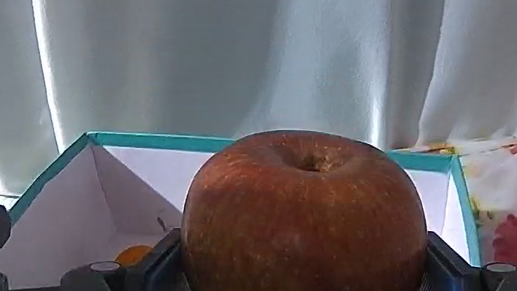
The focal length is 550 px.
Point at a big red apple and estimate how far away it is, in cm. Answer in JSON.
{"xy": [303, 254], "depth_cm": 10.3}
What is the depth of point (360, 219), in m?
0.11
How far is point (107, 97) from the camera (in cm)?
46.0
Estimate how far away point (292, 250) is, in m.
0.10
